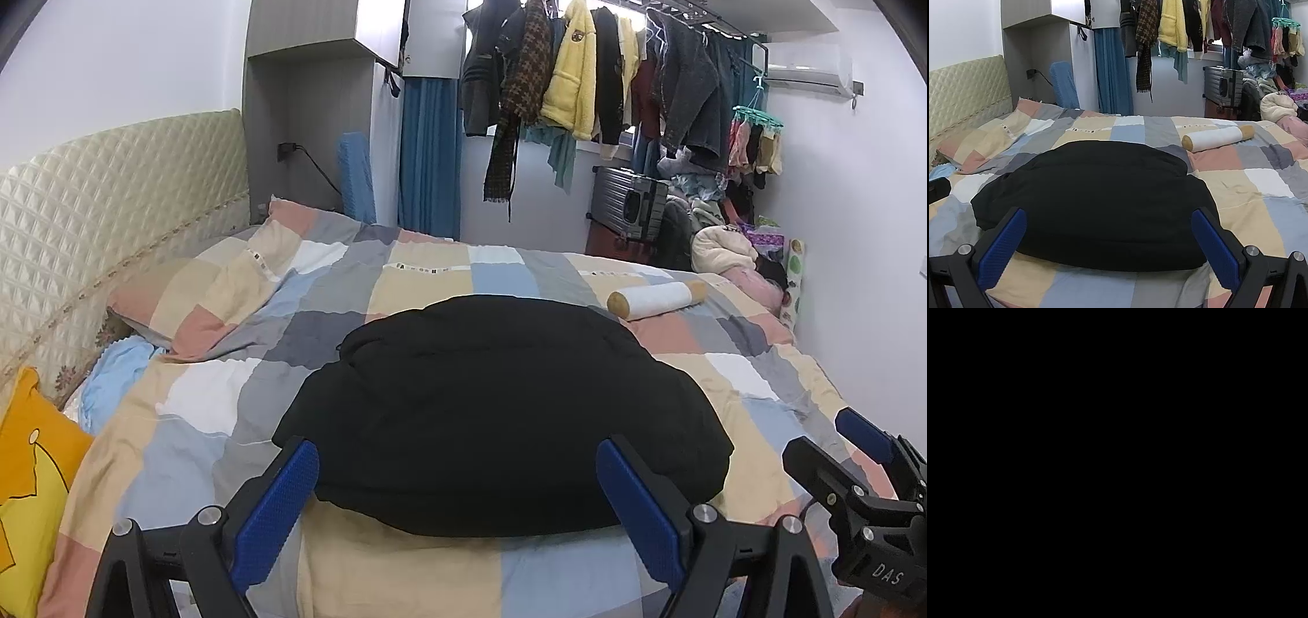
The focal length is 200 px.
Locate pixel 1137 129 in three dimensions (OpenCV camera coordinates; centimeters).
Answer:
(9.5, -12.0, 97.0)

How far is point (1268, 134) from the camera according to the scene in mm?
848

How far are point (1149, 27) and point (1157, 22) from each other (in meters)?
0.11

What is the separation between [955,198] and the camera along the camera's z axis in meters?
0.50

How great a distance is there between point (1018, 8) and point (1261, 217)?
1852 mm

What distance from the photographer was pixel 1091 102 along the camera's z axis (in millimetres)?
2221

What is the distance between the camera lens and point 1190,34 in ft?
3.86

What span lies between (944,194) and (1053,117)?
115.5 centimetres

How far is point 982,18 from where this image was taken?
950 mm

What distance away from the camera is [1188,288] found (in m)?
0.28

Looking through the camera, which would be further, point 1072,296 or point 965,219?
point 965,219

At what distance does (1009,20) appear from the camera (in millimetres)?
1103

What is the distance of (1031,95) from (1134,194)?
1.75 metres

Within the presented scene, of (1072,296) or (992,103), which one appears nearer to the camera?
(1072,296)

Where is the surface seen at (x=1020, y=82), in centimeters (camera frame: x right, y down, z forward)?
(-87.0, -64.3, 150.9)

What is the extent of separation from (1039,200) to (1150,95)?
7.787ft

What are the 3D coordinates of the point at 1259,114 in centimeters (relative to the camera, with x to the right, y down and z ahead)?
(151.8, -41.2, 166.9)

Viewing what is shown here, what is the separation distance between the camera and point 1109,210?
1.064 feet

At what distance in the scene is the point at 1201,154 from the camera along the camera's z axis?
2.371 feet

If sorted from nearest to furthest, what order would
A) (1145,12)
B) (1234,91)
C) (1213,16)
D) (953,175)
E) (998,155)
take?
1. (953,175)
2. (998,155)
3. (1145,12)
4. (1213,16)
5. (1234,91)

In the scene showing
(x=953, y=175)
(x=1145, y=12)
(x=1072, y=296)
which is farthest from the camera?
(x=1145, y=12)

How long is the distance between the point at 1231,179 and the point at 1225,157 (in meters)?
0.15

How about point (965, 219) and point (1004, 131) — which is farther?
point (1004, 131)
